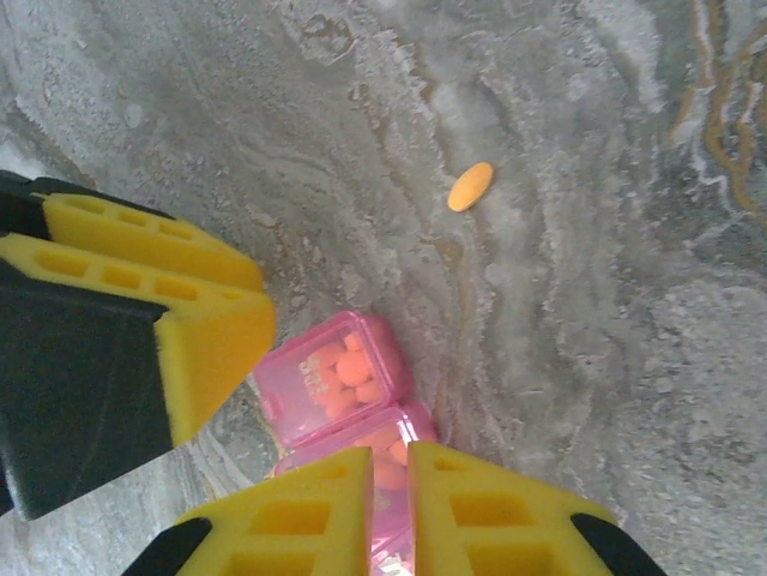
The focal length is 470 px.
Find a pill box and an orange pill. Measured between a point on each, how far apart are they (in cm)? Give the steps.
Pill box: pixel (331, 377), depth: about 13.0 cm
Orange pill: pixel (352, 366), depth: about 12.9 cm
Gap in the image plane: about 0.7 cm
Depth gap = 13.0 - 12.9 = 0.1 cm
Distance = sqrt(gap in the image plane^2 + depth gap^2) = sqrt(0.7^2 + 0.1^2) = 0.7 cm
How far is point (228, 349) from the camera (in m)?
0.12
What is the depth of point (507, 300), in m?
0.13
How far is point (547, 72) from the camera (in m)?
0.13
